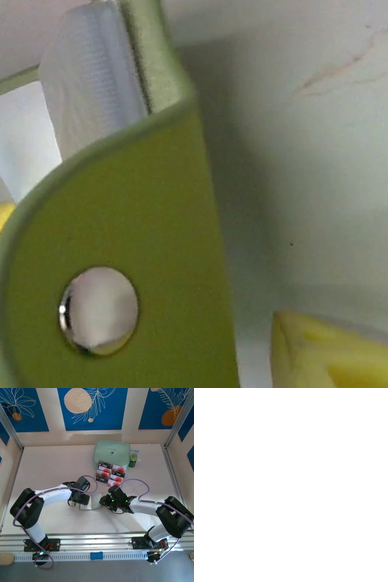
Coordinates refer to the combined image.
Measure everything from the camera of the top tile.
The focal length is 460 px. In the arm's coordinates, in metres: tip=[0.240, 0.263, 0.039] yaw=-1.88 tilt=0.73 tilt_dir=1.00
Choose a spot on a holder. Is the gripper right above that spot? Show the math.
Holder: at (141, 207)
Where the gripper would land: (282, 282)
Offset right in the image: about 0.006 m (measured in the arm's xy plane; from this camera angle, the point appears left of the landing spot)
Offset up in the image: about 0.035 m
Image right, in the arm's axes = (cos(yaw), sin(yaw)) = (cos(-1.88), sin(-1.88)) = (-0.304, -0.953)
Image up, in the arm's axes = (-sin(yaw), cos(yaw)) = (0.953, -0.304)
Move = offset right * image right + offset up * image up = 0.006 * (-0.304, -0.953) + 0.035 * (0.953, -0.304) = (0.032, -0.016) m
New position = tip + move = (0.240, 0.263) + (0.032, -0.016) = (0.272, 0.247) m
Distance to move = sqrt(0.032^2 + (-0.016)^2) = 0.036 m
Lined up (within 0.02 m)? 0.036 >= 0.02, so no
